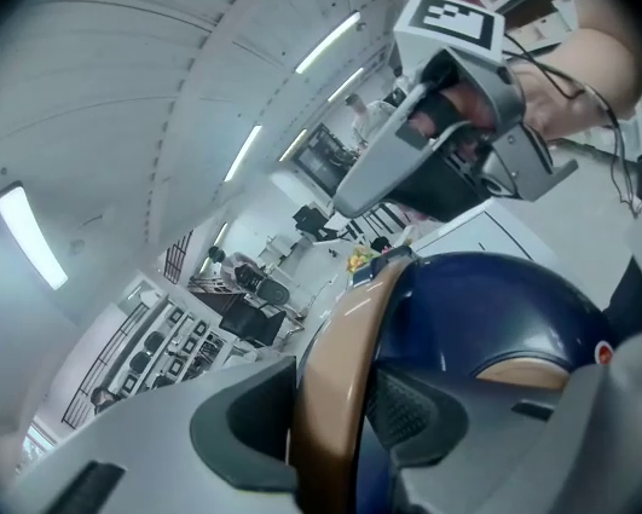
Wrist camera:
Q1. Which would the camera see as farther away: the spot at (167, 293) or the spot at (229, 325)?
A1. spot at (167, 293)

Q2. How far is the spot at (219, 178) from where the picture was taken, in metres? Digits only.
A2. 3.62

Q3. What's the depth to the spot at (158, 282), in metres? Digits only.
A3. 2.55

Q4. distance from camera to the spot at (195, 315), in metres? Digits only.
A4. 2.59

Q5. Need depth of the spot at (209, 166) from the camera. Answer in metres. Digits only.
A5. 2.93

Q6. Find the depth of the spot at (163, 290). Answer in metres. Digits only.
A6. 2.51

